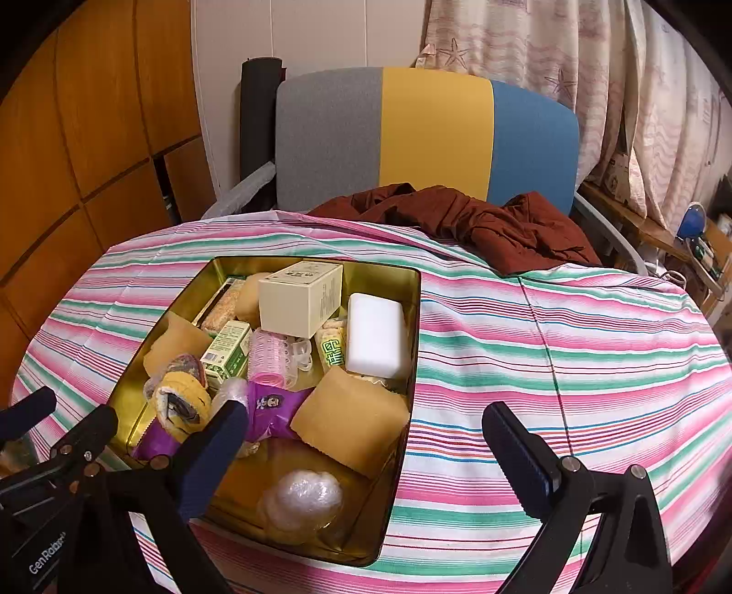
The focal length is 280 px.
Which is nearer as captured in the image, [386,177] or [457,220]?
[457,220]

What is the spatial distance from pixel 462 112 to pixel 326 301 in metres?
0.861

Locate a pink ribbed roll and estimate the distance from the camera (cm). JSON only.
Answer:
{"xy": [270, 357], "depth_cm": 24.2}

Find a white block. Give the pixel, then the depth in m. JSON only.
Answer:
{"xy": [378, 336], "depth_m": 0.252}

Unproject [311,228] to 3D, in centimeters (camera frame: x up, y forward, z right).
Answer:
(15.9, 46.6, -9.2)

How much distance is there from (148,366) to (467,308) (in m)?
0.369

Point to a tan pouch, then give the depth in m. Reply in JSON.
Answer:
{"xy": [350, 421], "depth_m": 0.175}

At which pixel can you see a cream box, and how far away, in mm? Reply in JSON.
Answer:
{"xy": [300, 295], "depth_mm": 232}

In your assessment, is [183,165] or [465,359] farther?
[183,165]

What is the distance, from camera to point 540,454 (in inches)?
2.61

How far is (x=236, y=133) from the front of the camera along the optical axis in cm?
101.0

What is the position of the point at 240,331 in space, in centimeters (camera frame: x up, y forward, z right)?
(-1.2, 26.7, -12.6)

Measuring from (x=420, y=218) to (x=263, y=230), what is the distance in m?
0.277

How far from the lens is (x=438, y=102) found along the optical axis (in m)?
0.687

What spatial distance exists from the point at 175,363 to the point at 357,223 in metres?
0.344

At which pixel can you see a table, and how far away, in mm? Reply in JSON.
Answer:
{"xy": [572, 347], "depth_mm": 286}

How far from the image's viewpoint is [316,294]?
24.4 cm

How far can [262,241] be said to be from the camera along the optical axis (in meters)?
0.446

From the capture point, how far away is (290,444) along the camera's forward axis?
0.219m

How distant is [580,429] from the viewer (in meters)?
0.210

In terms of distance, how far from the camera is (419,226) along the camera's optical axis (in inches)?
17.68

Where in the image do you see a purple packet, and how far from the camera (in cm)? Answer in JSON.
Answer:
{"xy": [270, 411], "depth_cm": 20.1}

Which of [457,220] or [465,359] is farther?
[457,220]
